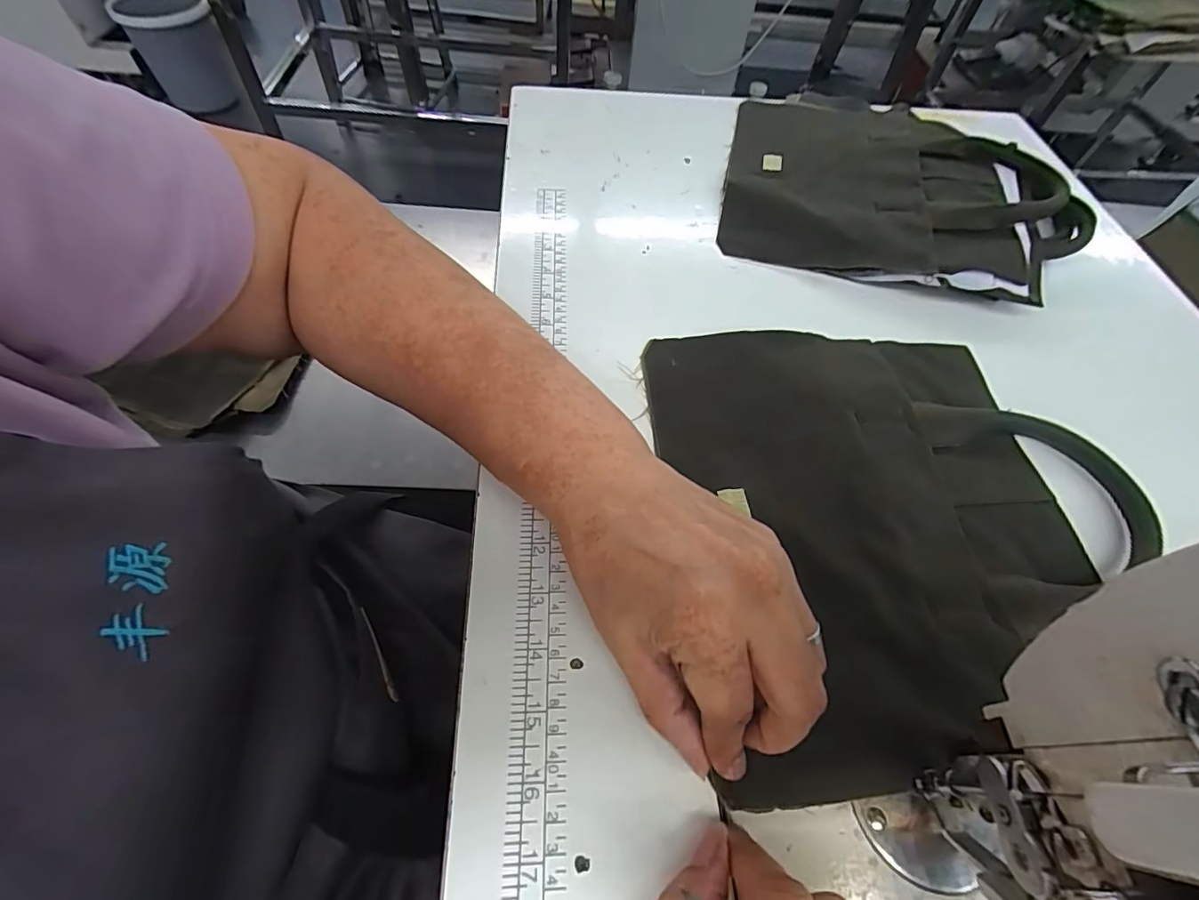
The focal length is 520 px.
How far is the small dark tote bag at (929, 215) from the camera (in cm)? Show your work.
Opposite edges: (725, 172), (1096, 224)
Actual size ≈ 31.6 cm
Size in the image = √((1096 − 725)² + (224 − 172)²) = 375 px
Depth = focal length × actual size ÷ size in the image = 520 × 31.6 ÷ 375 = 43.8 cm
